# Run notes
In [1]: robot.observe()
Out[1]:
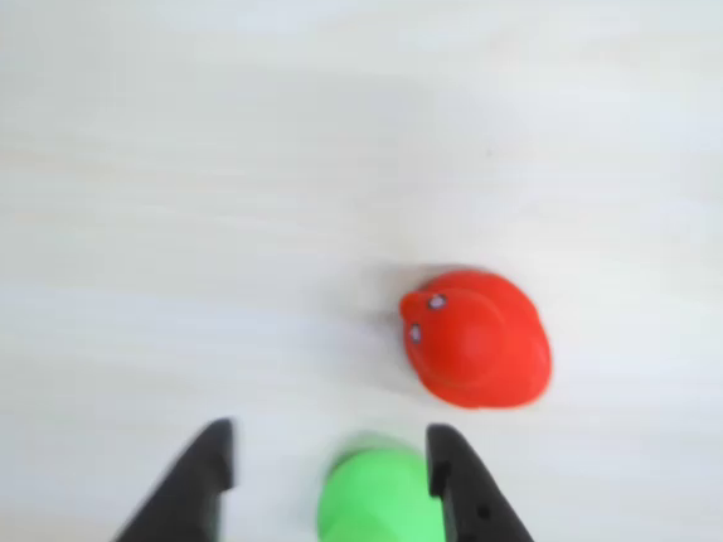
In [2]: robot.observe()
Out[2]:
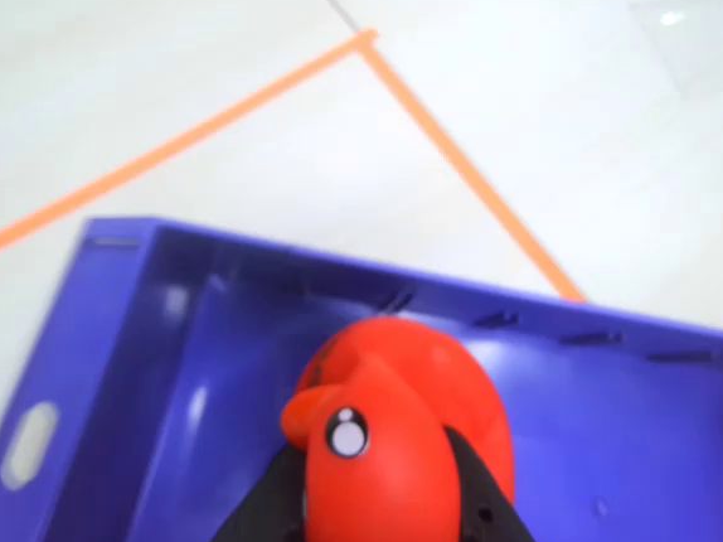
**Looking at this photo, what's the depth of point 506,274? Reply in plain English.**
Point 506,274 lies at roughly 8.8 inches from the camera.

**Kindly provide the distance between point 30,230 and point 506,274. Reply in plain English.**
The vector from point 30,230 to point 506,274 has a length of 9.1 inches.

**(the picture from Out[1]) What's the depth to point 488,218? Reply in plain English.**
Point 488,218 is at a depth of 7.7 inches.

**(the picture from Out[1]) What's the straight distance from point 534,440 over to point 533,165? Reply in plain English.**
The 3D distance between point 534,440 and point 533,165 comes to 4.7 inches.

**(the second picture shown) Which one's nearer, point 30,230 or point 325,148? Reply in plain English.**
Of point 30,230 and point 325,148, the camera is closer to point 30,230.

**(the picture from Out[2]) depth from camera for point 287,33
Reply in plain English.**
Along the camera's viewing axis, point 287,33 is 11.1 inches out.

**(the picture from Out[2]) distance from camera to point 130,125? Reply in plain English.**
The camera depth at point 130,125 is 9.2 inches.

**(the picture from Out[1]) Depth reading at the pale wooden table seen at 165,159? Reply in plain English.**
The pale wooden table seen at 165,159 has a depth from the camera of 7.7 inches.

